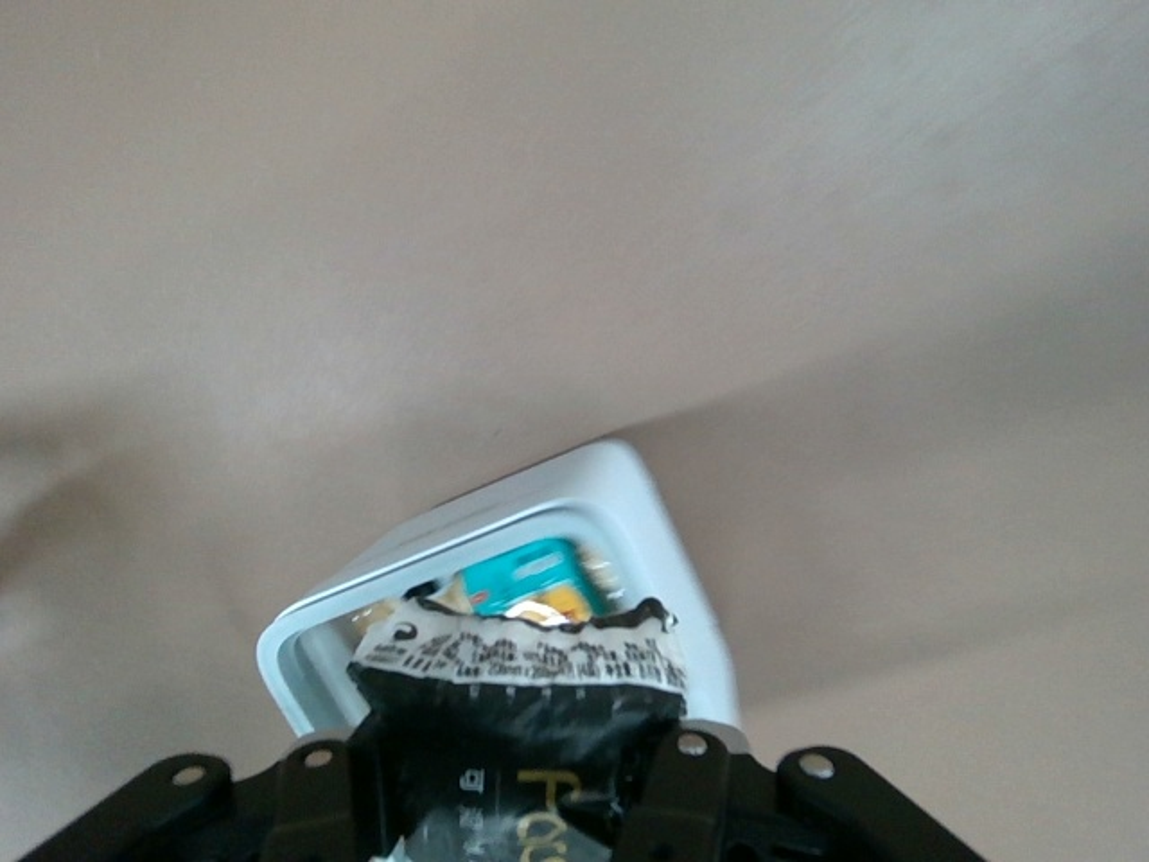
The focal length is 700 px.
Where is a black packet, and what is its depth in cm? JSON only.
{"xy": [512, 719], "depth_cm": 11.0}
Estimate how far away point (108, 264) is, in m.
0.36
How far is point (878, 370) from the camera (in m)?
0.31
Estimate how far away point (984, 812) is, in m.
0.35
